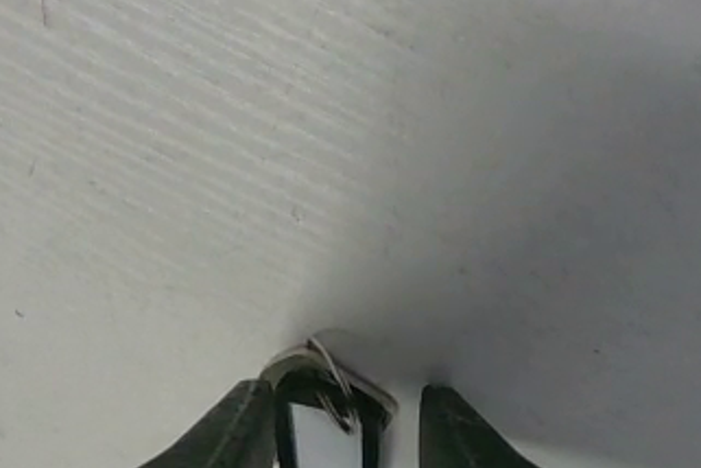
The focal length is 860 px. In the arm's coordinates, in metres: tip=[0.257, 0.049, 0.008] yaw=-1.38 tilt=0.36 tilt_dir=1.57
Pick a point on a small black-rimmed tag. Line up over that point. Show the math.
Small black-rimmed tag: pixel (328, 453)
Spot straight below the gripper: (350, 388)
Error right in the image ≈ -0.006 m
Error up in the image ≈ -0.024 m
Image right, in the arm's axes = (cos(yaw), sin(yaw)) = (cos(-1.38), sin(-1.38)) = (0.190, -0.982)
Image up, in the arm's axes = (-sin(yaw), cos(yaw)) = (0.982, 0.190)
Move = error right × image right + error up × image up = -0.006 × (0.190, -0.982) + (-0.024) × (0.982, 0.190) = (-0.025, 0.001) m
Goal = tip + move = (0.257, 0.049) + (-0.025, 0.001) = (0.232, 0.050) m
Distance to move = √((-0.025)² + 0.001²) = 0.025 m
Lined up to begin with (within 0.02 m)? 0.025 ≥ 0.02, so no
